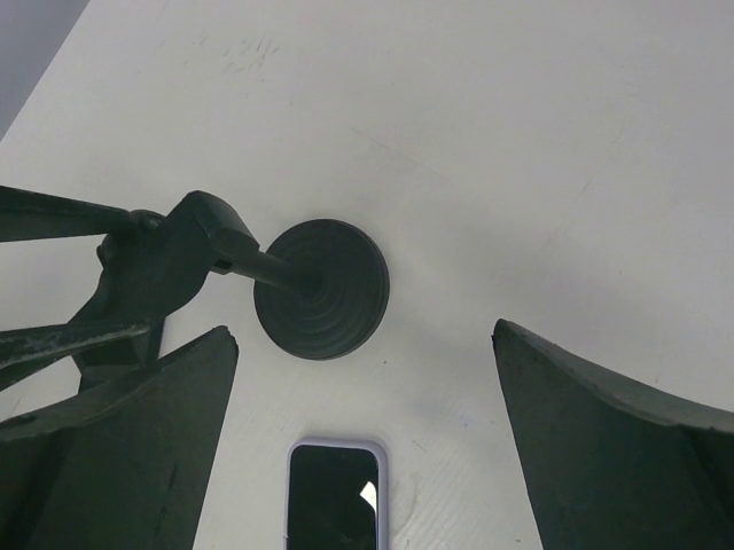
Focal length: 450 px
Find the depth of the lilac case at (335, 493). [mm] about 322 mm
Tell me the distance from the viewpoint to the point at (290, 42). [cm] about 42.1 cm
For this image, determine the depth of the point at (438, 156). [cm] about 35.3 cm
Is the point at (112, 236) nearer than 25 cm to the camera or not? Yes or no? yes
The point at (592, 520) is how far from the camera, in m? about 0.086 m
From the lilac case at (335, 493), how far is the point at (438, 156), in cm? about 26.6 cm
